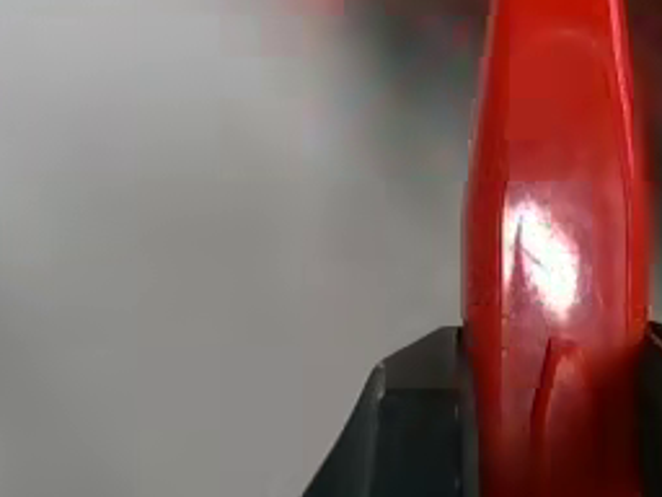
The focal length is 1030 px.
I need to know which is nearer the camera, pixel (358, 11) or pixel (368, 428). Pixel (368, 428).
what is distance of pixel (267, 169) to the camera ~5.4 in.
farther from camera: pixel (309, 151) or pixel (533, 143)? Pixel (309, 151).
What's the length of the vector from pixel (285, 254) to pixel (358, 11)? ~1.4 in.
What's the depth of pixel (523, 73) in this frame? ~3.6 in.
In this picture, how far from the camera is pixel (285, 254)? ~5.2 in.
